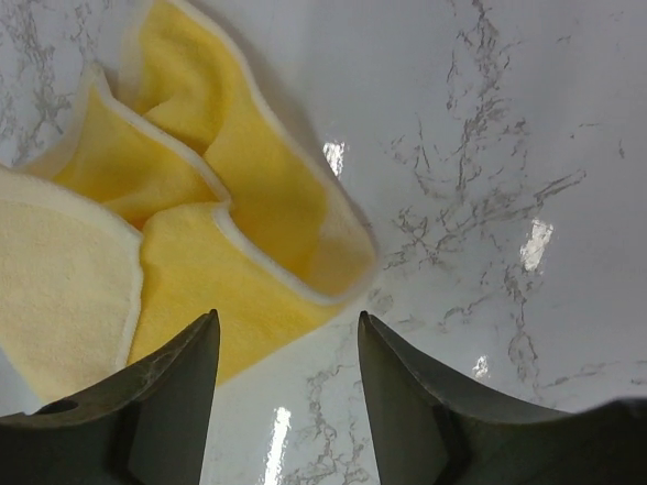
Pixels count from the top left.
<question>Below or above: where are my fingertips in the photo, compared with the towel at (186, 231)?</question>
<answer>Below.</answer>
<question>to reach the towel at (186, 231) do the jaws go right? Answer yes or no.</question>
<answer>No.</answer>
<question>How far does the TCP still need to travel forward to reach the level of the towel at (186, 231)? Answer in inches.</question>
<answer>2</answer>
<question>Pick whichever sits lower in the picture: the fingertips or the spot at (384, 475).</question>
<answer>The spot at (384, 475).</answer>
